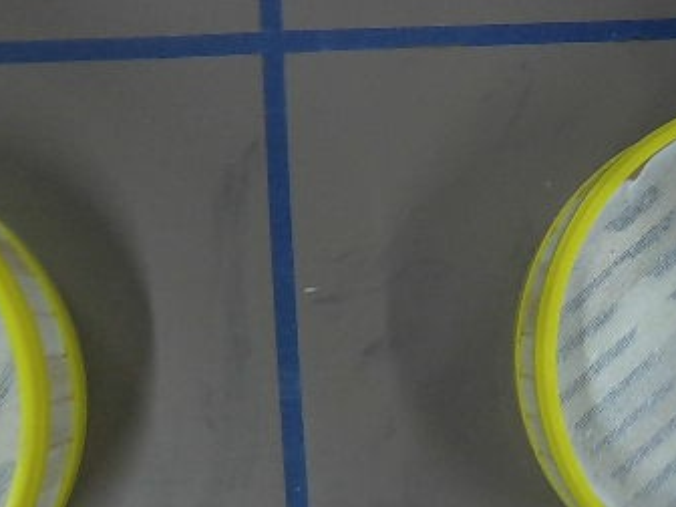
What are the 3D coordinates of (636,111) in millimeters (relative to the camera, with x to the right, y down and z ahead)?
(141, -68, 431)

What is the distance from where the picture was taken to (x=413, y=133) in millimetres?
431

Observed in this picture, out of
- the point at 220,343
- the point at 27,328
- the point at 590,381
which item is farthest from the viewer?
the point at 220,343

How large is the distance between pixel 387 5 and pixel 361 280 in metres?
0.13

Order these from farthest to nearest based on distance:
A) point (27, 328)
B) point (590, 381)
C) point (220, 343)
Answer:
point (220, 343) → point (590, 381) → point (27, 328)

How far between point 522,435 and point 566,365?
0.147ft

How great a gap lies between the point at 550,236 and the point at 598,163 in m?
0.04

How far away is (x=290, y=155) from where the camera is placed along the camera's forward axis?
43.2 centimetres

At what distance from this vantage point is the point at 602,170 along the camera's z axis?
1.374ft

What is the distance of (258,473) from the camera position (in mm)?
420

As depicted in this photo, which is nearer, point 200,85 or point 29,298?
point 29,298

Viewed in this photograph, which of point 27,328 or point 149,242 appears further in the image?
point 149,242

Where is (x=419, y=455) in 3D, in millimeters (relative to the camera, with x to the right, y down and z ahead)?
(37, 92, 420)

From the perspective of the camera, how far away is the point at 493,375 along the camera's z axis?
42.3cm

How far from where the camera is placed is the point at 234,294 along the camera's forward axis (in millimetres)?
427

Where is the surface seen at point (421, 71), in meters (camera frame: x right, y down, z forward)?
(0.039, -0.084, 0.433)

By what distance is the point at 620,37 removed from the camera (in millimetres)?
433

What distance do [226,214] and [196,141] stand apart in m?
0.04

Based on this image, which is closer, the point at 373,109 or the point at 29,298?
the point at 29,298

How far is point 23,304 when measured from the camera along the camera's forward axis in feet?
1.17

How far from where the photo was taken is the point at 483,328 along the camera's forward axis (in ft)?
1.39

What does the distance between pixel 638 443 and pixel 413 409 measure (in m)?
0.10

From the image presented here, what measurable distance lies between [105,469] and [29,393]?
0.285 ft
